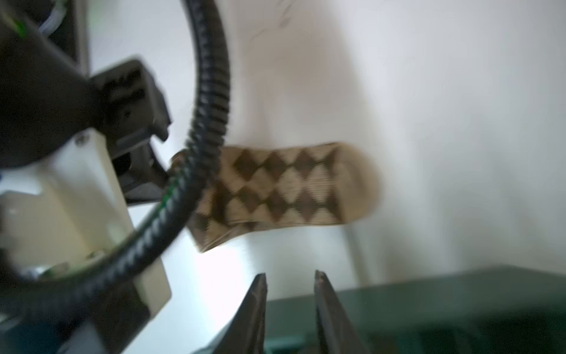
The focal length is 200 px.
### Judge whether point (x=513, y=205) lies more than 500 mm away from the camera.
No

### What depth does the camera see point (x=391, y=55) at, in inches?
Approx. 9.4 in

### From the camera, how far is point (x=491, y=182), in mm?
Approx. 206 mm

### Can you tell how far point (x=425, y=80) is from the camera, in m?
Approx. 0.230 m

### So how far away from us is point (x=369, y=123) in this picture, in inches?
Approx. 8.8 in

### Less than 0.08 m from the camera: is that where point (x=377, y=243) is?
No

